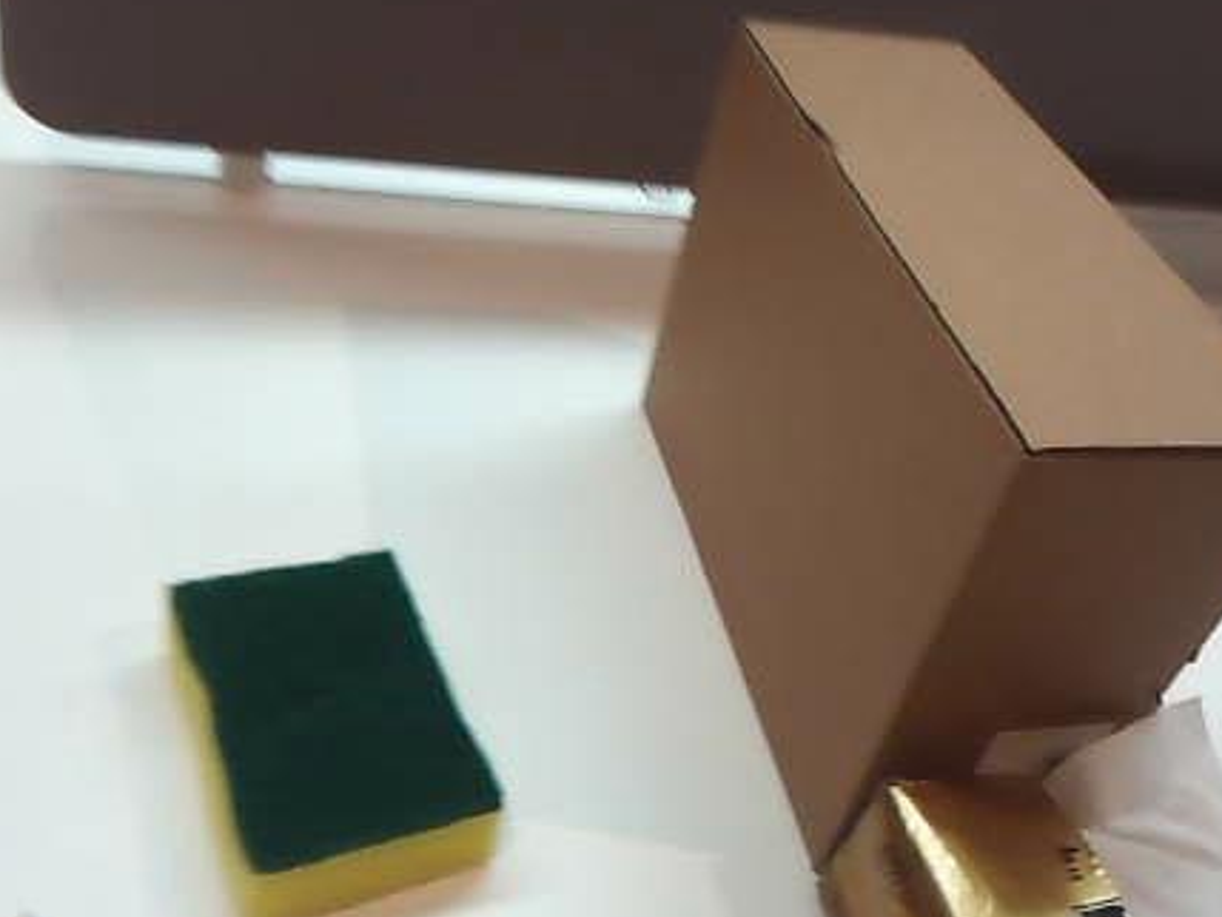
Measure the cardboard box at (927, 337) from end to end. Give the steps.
Physical size: about 25.5 cm
Endpoints: (785, 28), (1103, 718)
Size in pixels = sqrt((1103 - 785)^2 + (718 - 28)^2) = 760 px
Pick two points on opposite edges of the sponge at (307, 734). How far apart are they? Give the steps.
Physical size: about 6.8 cm
Endpoints: (205, 761), (450, 697)
Size in pixels = sqrt((450 - 205)^2 + (761 - 697)^2) = 253 px
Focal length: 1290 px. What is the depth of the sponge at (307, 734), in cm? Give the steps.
Depth = focal length * physical size / size in pixels = 1290 * 6.8 / 253 = 34.7 cm
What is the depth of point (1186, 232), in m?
0.750
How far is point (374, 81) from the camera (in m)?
0.587
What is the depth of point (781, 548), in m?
0.422
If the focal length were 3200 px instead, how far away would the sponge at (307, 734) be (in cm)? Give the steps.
Depth = focal length * physical size / size in pixels = 3200 * 6.8 / 253 = 86.0 cm
